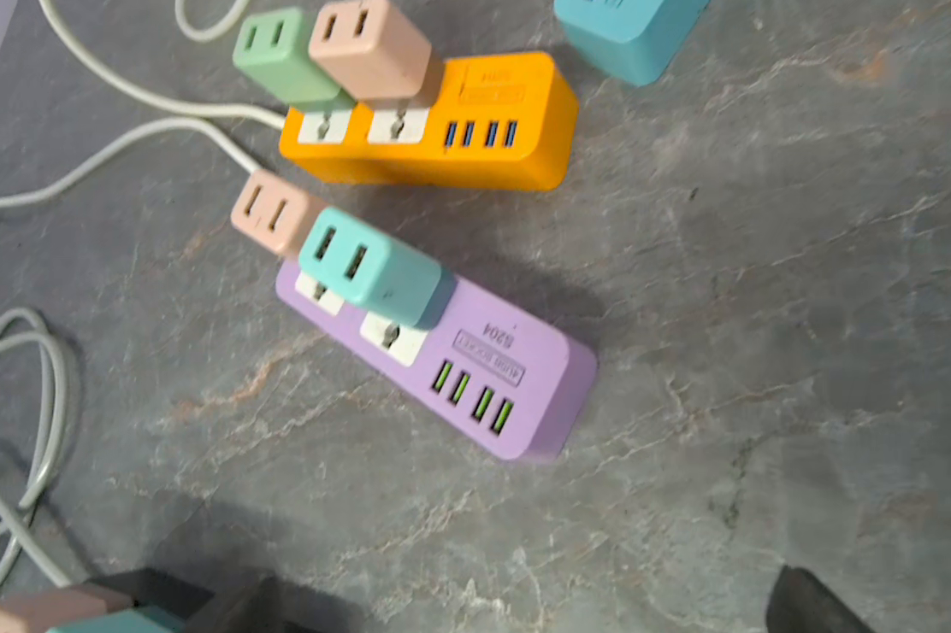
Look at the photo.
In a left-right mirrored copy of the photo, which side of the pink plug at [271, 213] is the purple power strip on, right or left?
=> left
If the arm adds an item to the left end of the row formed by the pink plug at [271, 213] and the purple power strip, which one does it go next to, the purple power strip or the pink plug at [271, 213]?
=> the pink plug
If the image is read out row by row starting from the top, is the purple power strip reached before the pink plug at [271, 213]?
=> no
